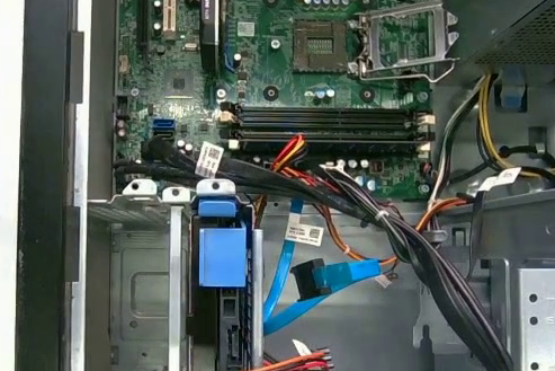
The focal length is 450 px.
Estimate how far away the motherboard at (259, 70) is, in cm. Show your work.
Actual size ≈ 24.0 cm
Opposite edges: (116, 64), (427, 78)
Apparent size = sqrt((427 - 116)^2 + (78 - 64)^2) = 311 px
Depth = focal length * actual size / apparent size = 450 * 24.0 / 311 = 34.7 cm
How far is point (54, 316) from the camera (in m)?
0.182
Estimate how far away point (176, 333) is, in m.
0.201
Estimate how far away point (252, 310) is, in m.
0.209
